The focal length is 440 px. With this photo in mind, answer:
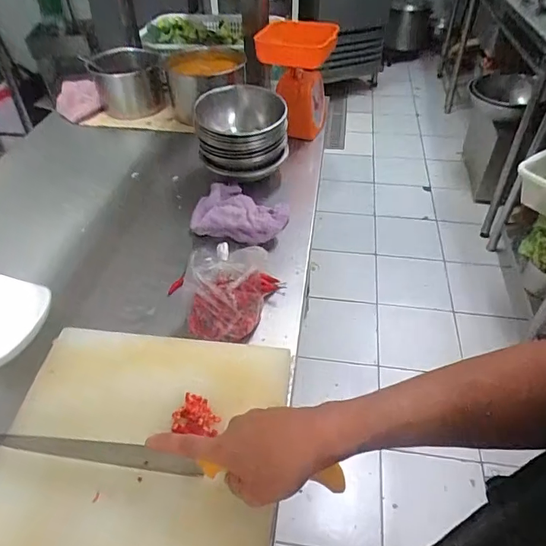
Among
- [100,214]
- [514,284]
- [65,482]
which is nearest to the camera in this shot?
[65,482]

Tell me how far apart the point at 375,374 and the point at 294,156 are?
0.953 metres

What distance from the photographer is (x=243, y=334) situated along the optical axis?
59.4 centimetres

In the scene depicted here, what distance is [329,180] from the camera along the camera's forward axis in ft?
8.082

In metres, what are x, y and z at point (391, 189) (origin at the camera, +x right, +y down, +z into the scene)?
(0.688, -0.484, 2.549)

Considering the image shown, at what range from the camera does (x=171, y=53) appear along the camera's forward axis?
44.74 inches

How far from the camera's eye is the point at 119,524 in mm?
420

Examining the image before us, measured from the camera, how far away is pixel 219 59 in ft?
3.601

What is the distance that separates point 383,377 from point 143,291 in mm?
987

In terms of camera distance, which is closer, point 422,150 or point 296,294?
point 296,294

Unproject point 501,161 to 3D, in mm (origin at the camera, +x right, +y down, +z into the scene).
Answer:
(1120, -546, 2153)

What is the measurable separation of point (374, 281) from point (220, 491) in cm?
167.3

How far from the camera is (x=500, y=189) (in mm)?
2149

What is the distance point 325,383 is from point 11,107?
215.7cm

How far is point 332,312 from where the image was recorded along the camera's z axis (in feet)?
6.066

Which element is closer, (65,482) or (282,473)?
(282,473)

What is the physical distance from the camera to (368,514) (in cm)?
120.1

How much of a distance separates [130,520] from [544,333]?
1558 millimetres

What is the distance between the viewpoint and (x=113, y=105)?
1.036m

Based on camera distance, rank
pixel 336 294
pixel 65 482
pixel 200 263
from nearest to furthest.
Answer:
pixel 65 482, pixel 200 263, pixel 336 294

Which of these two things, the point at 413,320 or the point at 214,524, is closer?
the point at 214,524

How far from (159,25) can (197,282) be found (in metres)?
1.026

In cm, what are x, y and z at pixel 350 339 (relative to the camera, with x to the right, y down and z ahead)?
(33.2, 28.6, 188.1)
